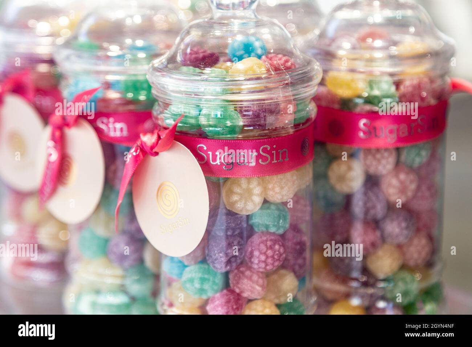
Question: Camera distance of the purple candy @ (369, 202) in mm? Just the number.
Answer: 414

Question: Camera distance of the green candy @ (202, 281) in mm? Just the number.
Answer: 374

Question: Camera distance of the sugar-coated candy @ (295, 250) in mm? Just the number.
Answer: 385

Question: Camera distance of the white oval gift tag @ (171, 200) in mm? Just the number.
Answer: 374

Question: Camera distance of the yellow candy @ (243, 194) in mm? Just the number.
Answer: 366

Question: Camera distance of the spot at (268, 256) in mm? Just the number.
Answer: 369

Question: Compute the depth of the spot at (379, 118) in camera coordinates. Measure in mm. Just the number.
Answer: 400

